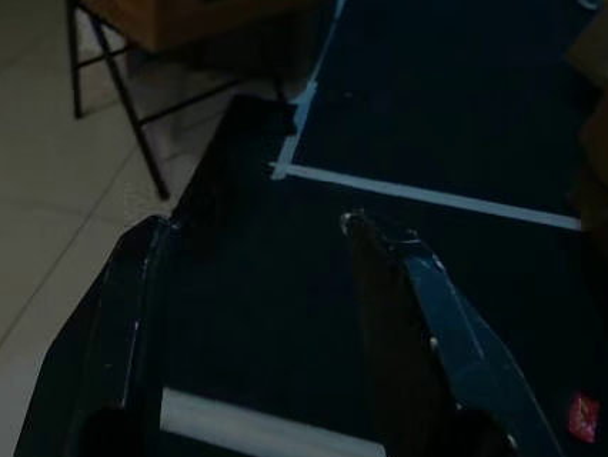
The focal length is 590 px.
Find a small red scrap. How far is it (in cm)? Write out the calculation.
Position in the image: (581, 417)
Edge pixels: (583, 394), (583, 442)
Apparent size = 442 - 394 = 48 px
True size ~ 6.9 cm
Depth = focal length * true size / apparent size = 590 * 6.9 / 48 = 84.8 cm
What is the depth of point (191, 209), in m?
1.254
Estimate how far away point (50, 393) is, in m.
0.070
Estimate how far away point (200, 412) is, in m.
0.899
